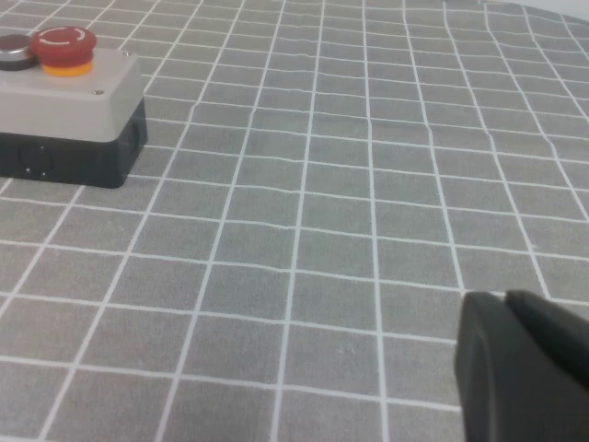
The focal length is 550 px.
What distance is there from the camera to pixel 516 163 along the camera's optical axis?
0.42 m

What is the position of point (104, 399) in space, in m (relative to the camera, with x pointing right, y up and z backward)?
(-0.081, -0.076, -0.249)

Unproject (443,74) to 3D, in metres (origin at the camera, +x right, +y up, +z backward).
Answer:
(0.149, 0.146, -0.534)

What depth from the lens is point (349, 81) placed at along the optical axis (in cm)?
51.3

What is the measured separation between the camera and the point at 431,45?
589 mm

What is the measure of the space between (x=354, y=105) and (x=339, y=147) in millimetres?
73

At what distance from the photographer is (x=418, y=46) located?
58.5 centimetres

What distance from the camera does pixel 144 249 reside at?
1.069 ft

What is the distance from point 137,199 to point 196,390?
15.3 centimetres

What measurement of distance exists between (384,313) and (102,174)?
0.662 ft

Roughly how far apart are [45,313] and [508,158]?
0.33 meters

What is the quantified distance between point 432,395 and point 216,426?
0.10 meters

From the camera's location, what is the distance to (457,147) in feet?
1.41

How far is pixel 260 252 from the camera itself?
0.33 meters

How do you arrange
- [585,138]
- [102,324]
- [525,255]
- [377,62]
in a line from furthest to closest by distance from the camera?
1. [377,62]
2. [585,138]
3. [525,255]
4. [102,324]

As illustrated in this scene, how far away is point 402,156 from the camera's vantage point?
1.370 ft

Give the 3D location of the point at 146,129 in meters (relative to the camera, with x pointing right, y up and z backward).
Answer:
(-0.103, 0.072, -0.411)

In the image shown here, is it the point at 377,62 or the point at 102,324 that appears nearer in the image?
the point at 102,324

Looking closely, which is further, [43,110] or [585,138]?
[585,138]

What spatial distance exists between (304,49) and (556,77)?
24.6 centimetres

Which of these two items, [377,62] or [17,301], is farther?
[377,62]

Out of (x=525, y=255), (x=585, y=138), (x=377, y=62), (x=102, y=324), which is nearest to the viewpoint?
(x=102, y=324)

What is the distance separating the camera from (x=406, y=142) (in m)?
0.43
